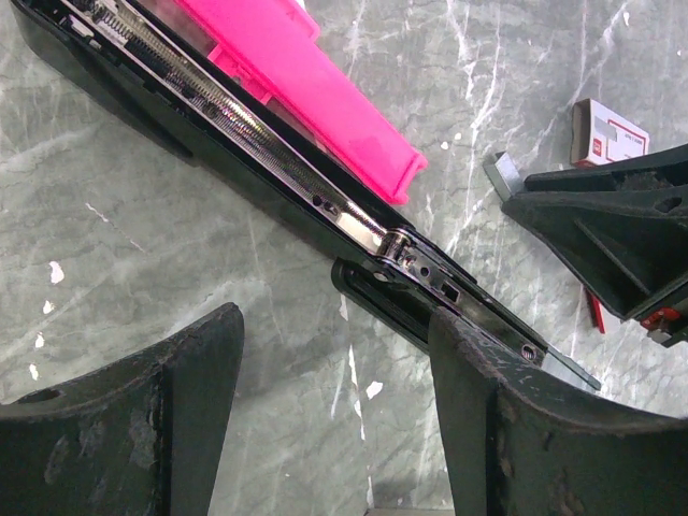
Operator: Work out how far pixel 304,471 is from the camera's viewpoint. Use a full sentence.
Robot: The photo places pixel 304,471 at a depth of 18.4 centimetres.
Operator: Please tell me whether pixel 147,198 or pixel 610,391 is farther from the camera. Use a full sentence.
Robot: From the camera's viewpoint, the farther of pixel 147,198 and pixel 610,391 is pixel 610,391.
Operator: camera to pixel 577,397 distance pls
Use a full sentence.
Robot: Seen from the camera, pixel 577,397 lies at a depth of 7.8 centimetres.
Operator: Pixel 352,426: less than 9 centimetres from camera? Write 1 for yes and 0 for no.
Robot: 0
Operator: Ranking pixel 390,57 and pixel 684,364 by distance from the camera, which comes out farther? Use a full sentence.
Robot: Of the two, pixel 390,57 and pixel 684,364, the farther is pixel 684,364.
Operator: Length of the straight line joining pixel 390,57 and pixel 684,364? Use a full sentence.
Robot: The segment joining pixel 390,57 and pixel 684,364 has a length of 31.9 centimetres.
